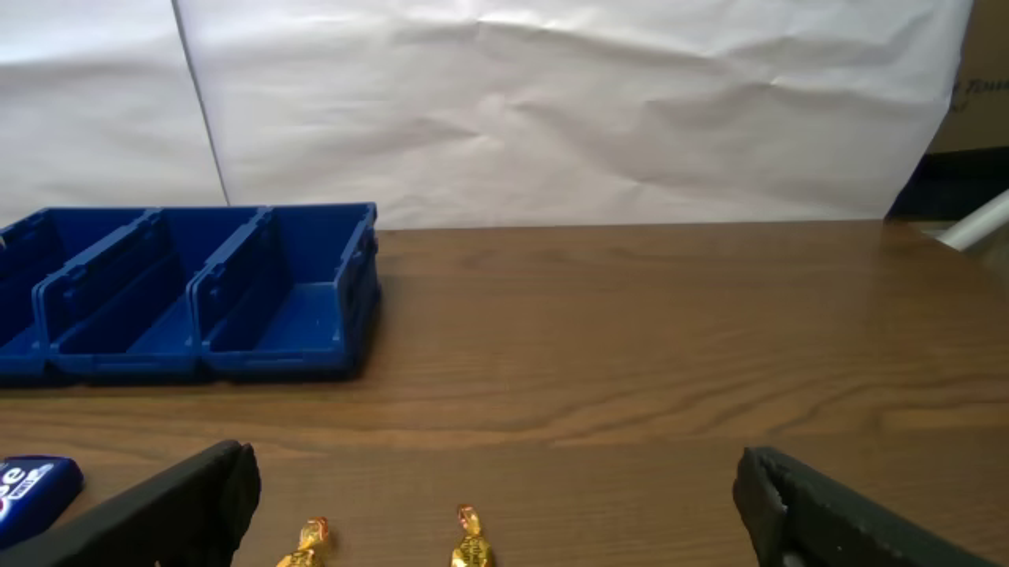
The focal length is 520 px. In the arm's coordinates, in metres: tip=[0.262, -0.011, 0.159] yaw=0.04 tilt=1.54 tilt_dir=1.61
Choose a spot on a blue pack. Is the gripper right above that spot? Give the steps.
Blue pack: pixel (32, 485)
Spot straight below the gripper: below the picture
Gap right in the picture ≈ -0.250 m
Gap up in the picture ≈ 0.105 m
Picture right, in the arm's axes = (cos(yaw), sin(yaw)) = (cos(0.04), sin(0.04)) = (0.999, 0.040)
Picture up, in the arm's axes = (-sin(yaw), cos(yaw)) = (-0.040, 0.999)
Move = gap right × picture right + gap up × picture up = -0.250 × (0.999, 0.040) + 0.105 × (-0.040, 0.999) = (-0.254, 0.095) m
New position = tip + move = (0.262, -0.011) + (-0.254, 0.095) = (0.008, 0.084) m
Length of the move = √((-0.254)² + 0.095²) = 0.271 m
Lined up (within 0.02 m)? 0.271 ≥ 0.02, so no
